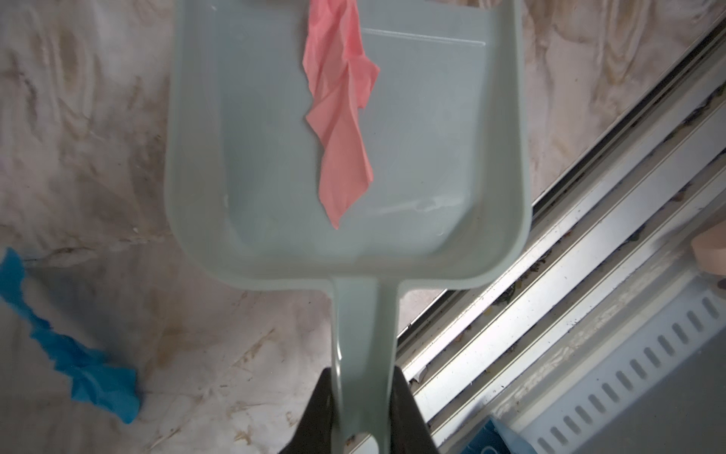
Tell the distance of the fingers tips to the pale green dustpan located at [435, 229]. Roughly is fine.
About 65 mm
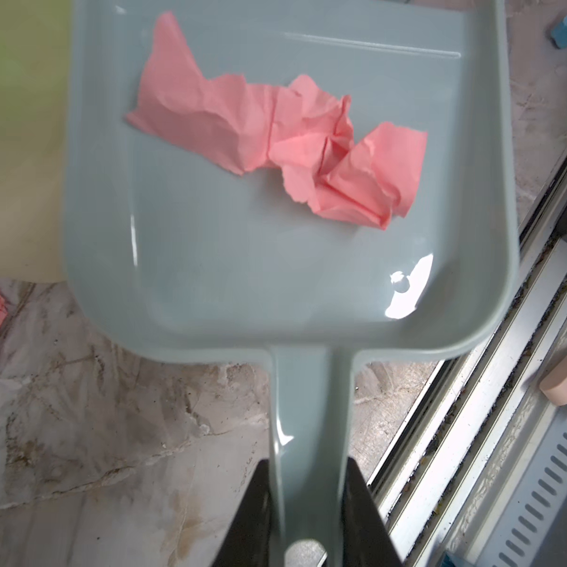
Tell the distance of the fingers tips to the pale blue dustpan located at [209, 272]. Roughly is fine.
About 65 mm
